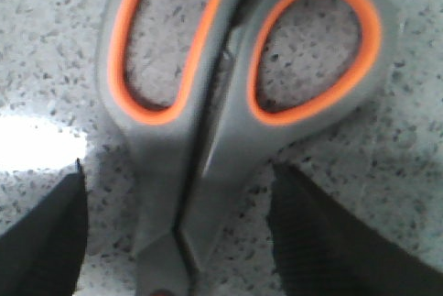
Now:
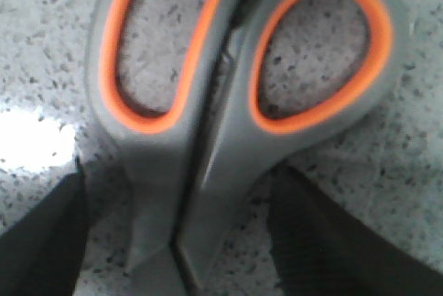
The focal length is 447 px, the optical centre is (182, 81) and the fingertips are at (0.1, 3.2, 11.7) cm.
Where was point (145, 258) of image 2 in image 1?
[150, 243]
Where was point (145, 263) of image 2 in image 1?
[149, 247]
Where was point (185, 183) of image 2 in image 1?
[187, 172]
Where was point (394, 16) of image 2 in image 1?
[384, 16]
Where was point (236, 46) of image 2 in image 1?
[236, 43]
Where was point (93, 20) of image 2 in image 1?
[103, 20]
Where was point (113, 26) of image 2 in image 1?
[121, 24]
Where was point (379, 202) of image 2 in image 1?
[371, 192]
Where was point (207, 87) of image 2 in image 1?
[208, 82]
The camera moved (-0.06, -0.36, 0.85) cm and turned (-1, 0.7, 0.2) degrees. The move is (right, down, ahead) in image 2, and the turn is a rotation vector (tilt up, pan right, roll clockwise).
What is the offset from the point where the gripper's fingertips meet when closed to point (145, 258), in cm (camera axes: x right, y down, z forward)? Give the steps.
In image 1: (150, 243)
Lens distortion: small
With the camera's turn undone = (150, 243) rotated by (1, -0.7, -0.2) degrees = (145, 234)
Shift in y = 234 − 258 = -24 px
Pixels from centre = 234 − 81 = 153 px
Depth = (focal length × move down − pixels from centre × move ahead) ÷ shift = (447 × (-0.36) − 153 × 0.85) ÷ (-24) = (-160.92 − 130.05) ÷ (-24) = -290.97 ÷ (-24) = 12.1 cm
Right of the camera = (x − centre x) × depth ÷ focal length = (145 − 182) × 12.1 ÷ 447 = -1.0 cm
Down from the camera = (y − centre y) × depth ÷ focal length = (258 − 81) × 12.1 ÷ 447 = 4.8 cm
Offset = (right, down, depth) − fingertips = (-1.0, 4.8, 12.1) − (0.1, 3.2, 11.7) = (-1.1, 1.6, 0.4) cm
Between the fingers? maybe
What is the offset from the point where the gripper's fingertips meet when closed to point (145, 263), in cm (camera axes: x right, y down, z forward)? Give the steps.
In image 1: (149, 247)
Lens distortion: small
With the camera's turn undone = (149, 247) rotated by (1, -0.7, -0.2) degrees = (144, 238)
Shift in y = 238 − 263 = -25 px
Pixels from centre = 238 − 81 = 157 px
Depth = (focal length × move down − pixels from centre × move ahead) ÷ shift = (447 × (-0.36) − 157 × 0.85) ÷ (-25) = (-160.92 − 133.45) ÷ (-25) = -294.37 ÷ (-25) = 11.8 cm
Right of the camera = (x − centre x) × depth ÷ focal length = (145 − 182) × 11.8 ÷ 447 = -1.0 cm
Down from the camera = (y − centre y) × depth ÷ focal length = (263 − 81) × 11.8 ÷ 447 = 4.8 cm
Offset = (right, down, depth) − fingertips = (-1.0, 4.8, 11.8) − (0.1, 3.2, 11.7) = (-1.1, 1.6, 0.1) cm
Between the fingers? maybe
